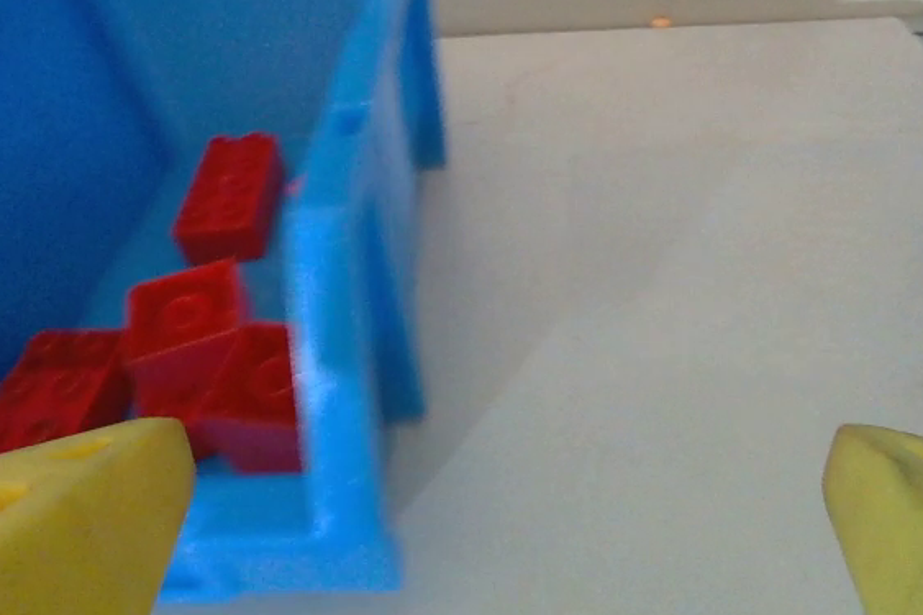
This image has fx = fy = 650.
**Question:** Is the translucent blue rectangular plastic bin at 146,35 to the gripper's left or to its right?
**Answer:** Left.

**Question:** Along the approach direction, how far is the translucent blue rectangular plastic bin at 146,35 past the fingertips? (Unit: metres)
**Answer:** ~0.219 m.

